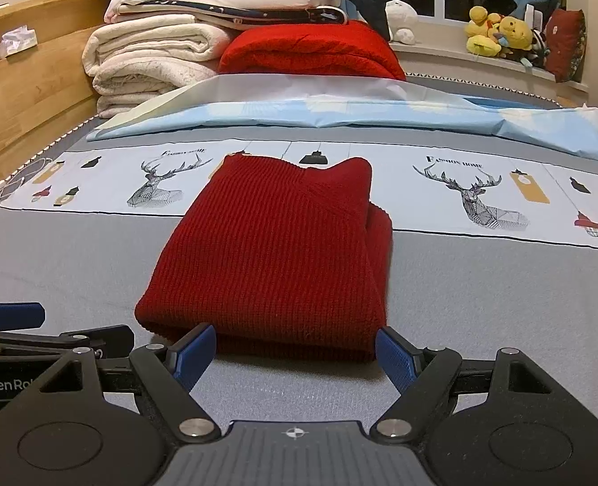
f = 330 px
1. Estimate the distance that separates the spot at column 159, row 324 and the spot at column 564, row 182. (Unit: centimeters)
about 80.0 centimeters
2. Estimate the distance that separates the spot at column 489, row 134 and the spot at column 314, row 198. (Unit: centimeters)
about 65.6 centimeters
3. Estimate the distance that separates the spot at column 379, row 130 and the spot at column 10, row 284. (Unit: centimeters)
about 85.9 centimeters
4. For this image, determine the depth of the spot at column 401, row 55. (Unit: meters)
about 1.241 meters
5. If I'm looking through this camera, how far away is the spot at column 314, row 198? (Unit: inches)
about 14.6 inches
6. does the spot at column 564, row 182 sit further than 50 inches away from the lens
no
